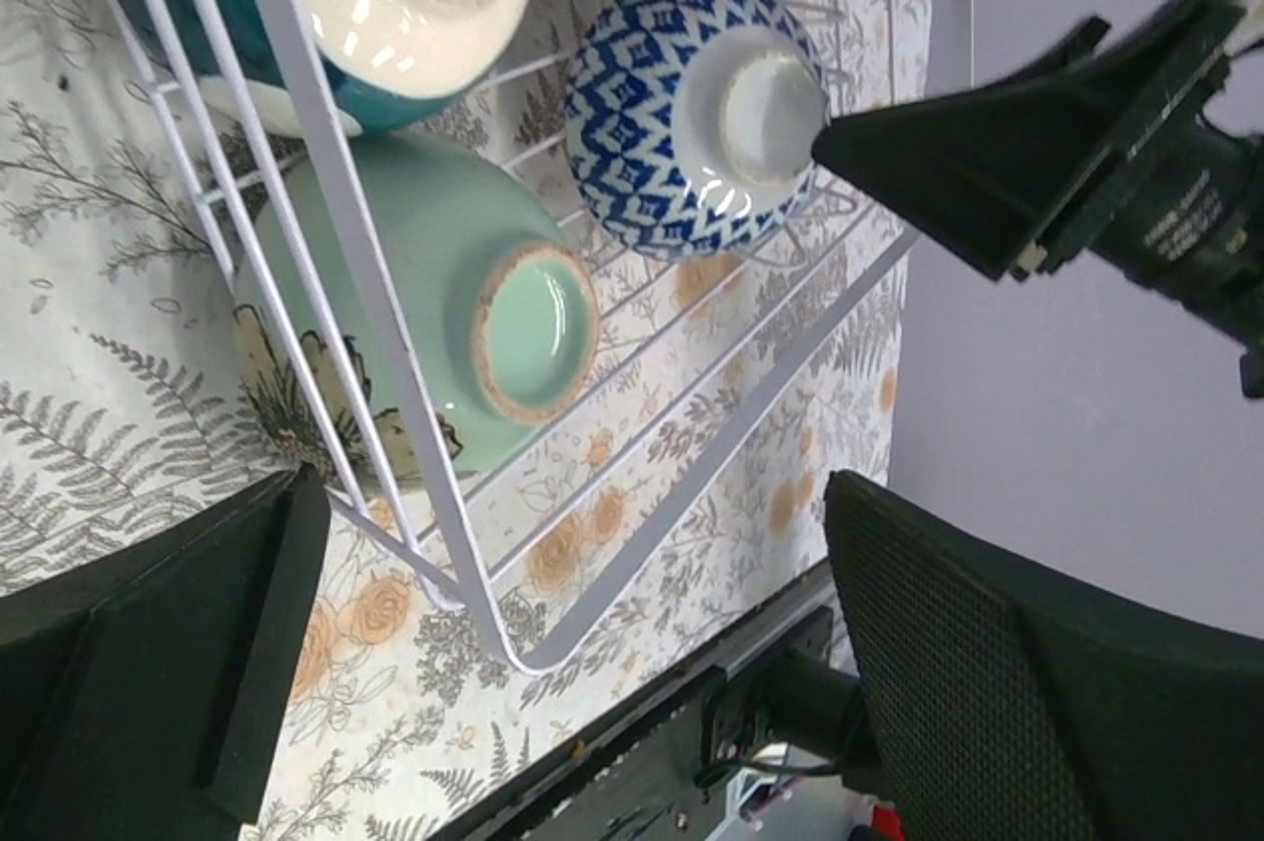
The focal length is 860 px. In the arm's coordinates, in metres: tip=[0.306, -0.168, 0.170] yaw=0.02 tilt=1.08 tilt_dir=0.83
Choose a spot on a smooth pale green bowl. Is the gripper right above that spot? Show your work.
Smooth pale green bowl: pixel (485, 265)
Where the gripper would land: (131, 374)
Offset right in the image: about 0.058 m
Offset up in the image: about 0.031 m
Image right, in the arm's axes = (cos(yaw), sin(yaw)) = (cos(0.02), sin(0.02)) = (1.000, 0.020)
Image up, in the arm's axes = (-sin(yaw), cos(yaw)) = (-0.020, 1.000)
Move = offset right * image right + offset up * image up = 0.058 * (1.000, 0.020) + 0.031 * (-0.020, 1.000) = (0.057, 0.032) m
Goal = tip + move = (0.306, -0.168) + (0.057, 0.032) = (0.363, -0.136) m
Distance to move = sqrt(0.057^2 + 0.032^2) = 0.065 m
Lined up (within 0.02 m)? 0.065 >= 0.02, so no
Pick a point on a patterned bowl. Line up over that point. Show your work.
Patterned bowl: pixel (698, 109)
Where the gripper would land: (131, 374)
Offset right in the image: about 0.166 m
Offset up in the image: about 0.082 m
Image right, in the arm's axes = (cos(yaw), sin(yaw)) = (cos(0.02), sin(0.02)) = (1.000, 0.020)
Image up, in the arm's axes = (-sin(yaw), cos(yaw)) = (-0.020, 1.000)
Move = offset right * image right + offset up * image up = 0.166 * (1.000, 0.020) + 0.082 * (-0.020, 1.000) = (0.164, 0.085) m
Goal = tip + move = (0.306, -0.168) + (0.164, 0.085) = (0.470, -0.083) m
Distance to move = sqrt(0.164^2 + 0.085^2) = 0.185 m
Already lined up (within 0.02 m)? 0.185 >= 0.02, so no
